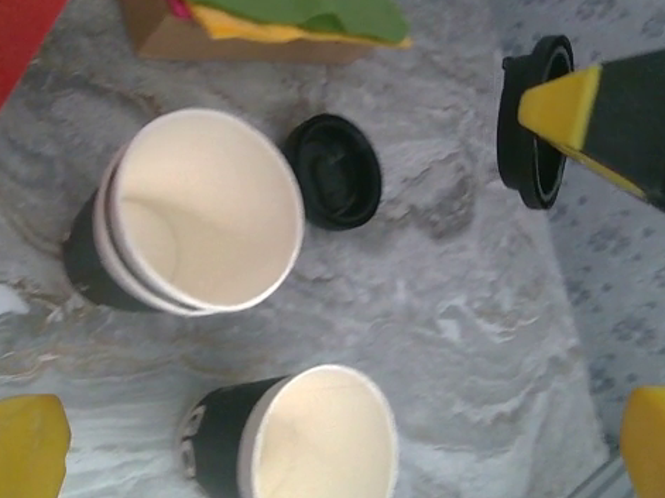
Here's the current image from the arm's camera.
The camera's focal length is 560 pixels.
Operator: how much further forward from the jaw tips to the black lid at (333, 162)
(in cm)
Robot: 34.8 centimeters
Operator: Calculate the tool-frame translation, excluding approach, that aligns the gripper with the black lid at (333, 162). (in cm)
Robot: left: 0.5 centimeters / down: 8.3 centimeters
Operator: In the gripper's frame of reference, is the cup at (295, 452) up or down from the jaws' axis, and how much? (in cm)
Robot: down: 19.4 centimeters
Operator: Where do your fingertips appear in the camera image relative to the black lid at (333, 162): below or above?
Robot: below
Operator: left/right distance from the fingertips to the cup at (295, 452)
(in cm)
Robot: left: 2.5 centimeters
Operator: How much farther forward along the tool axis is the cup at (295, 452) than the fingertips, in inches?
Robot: 6.4 inches
